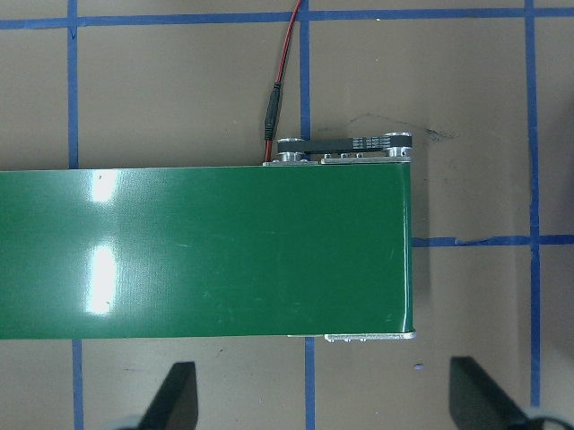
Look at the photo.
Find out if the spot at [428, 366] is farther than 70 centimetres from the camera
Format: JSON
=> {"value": false}
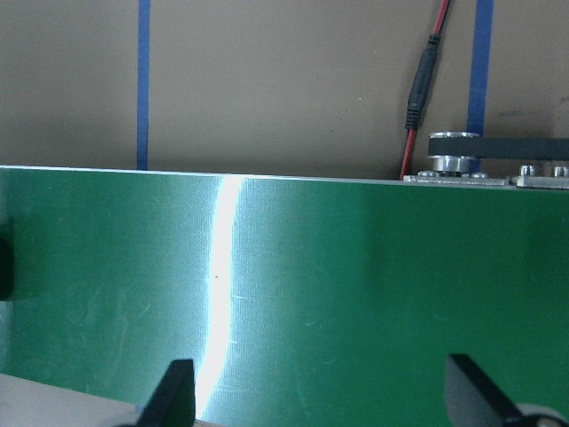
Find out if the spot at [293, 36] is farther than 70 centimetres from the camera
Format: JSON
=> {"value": false}
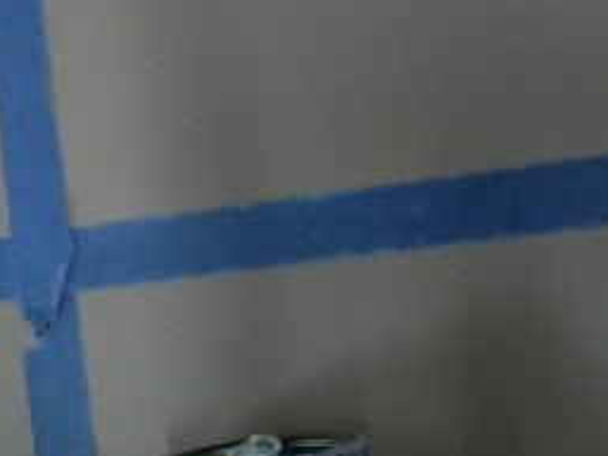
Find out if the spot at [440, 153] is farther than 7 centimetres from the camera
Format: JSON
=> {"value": true}
